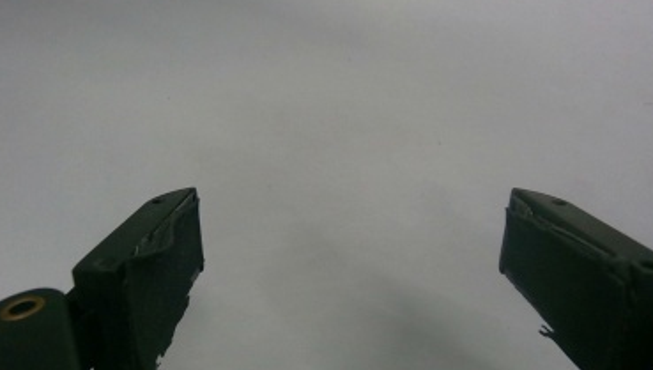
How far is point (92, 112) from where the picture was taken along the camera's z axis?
153 mm

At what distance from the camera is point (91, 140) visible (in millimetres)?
147

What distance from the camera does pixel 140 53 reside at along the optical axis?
17.2cm

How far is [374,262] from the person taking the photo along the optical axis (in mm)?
133

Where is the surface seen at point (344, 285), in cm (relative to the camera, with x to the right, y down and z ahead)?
(0.6, 3.4, 12.8)

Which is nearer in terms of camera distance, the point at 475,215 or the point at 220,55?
the point at 475,215

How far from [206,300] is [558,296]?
0.096 m

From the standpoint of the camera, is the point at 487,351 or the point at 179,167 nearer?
the point at 487,351

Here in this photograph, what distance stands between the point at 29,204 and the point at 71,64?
0.069 meters

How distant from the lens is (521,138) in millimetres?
170

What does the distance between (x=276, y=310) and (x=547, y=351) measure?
0.088m

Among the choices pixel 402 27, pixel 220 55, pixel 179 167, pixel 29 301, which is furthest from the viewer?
pixel 402 27

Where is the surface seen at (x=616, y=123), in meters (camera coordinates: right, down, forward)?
(0.135, -0.029, 0.181)

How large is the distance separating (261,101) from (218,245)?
66 millimetres

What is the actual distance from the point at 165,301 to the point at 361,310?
67 millimetres

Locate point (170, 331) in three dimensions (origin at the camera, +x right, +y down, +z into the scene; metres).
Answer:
(-0.032, 0.030, 0.078)

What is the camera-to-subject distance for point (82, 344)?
62mm

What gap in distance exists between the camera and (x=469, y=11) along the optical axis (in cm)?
21.3

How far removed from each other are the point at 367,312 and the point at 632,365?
0.071 m

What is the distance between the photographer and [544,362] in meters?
0.122

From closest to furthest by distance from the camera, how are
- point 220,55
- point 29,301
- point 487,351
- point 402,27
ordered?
1. point 29,301
2. point 487,351
3. point 220,55
4. point 402,27

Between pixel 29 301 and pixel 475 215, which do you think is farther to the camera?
pixel 475 215

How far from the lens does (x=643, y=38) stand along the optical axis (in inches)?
8.57
